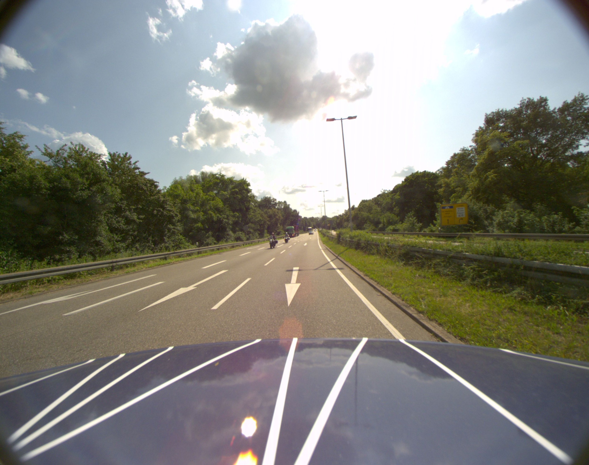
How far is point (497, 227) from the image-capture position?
739 inches

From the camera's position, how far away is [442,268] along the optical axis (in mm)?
5596

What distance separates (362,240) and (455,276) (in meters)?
8.02

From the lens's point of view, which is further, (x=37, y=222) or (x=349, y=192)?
(x=349, y=192)

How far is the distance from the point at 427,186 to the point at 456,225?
181 ft

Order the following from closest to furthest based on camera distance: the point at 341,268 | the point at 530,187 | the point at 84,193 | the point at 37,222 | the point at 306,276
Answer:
the point at 306,276 < the point at 341,268 < the point at 37,222 < the point at 84,193 < the point at 530,187

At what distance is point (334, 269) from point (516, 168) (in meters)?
36.4

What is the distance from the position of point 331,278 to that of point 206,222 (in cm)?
2833

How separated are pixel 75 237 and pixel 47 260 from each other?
1.67 meters

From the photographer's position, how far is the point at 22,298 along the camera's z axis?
6696 millimetres

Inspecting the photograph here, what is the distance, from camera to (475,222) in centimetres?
2183

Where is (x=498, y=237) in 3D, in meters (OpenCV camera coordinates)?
(15.01, 0.20, 15.31)

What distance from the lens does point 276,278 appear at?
304 inches

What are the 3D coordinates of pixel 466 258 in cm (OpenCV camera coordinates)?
(408, 57, 495)

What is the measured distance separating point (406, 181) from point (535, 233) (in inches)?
2050

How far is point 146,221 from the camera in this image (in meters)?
17.6

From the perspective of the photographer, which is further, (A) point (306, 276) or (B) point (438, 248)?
(A) point (306, 276)

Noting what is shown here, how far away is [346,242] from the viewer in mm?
17044

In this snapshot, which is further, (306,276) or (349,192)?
(349,192)

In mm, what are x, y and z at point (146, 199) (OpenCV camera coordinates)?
(-12999, -3035, 17956)

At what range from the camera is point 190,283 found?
758 centimetres

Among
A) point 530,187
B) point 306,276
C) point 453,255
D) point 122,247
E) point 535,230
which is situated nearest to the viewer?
point 453,255

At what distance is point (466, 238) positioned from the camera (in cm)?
1880
